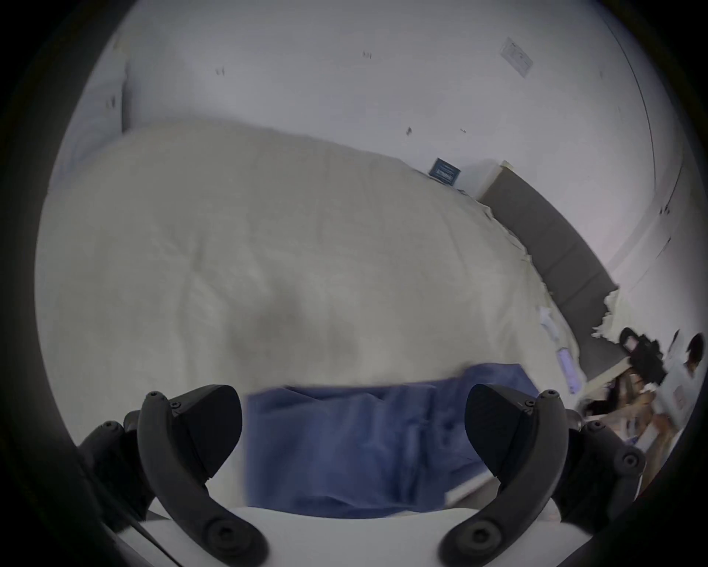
Query: Which is farther away in this picture, the spot at [423, 183] or the spot at [254, 379]?
Result: The spot at [423, 183] lies farther out.
Query: how far between the spot at [423, 183] and the spot at [423, 177]
In metres, please.
Result: About 0.110 m.
Query: Of the spot at [506, 152] and the spot at [302, 191], which is a longer way from the camera?
Result: The spot at [506, 152], by depth.
Query: How far is the spot at [506, 152] to the spot at [302, 191] (metres)?
Result: ~1.283 m
Query: What's the depth of the spot at [476, 127] in this frame (metres)?
Result: I'd estimate 0.794 m.
Query: Estimate depth: the spot at [223, 148]. In metres, please.
Result: Maybe 0.456 m.
Query: depth from camera for the spot at [423, 177]
In metres, please.
Result: 0.887 m from the camera.
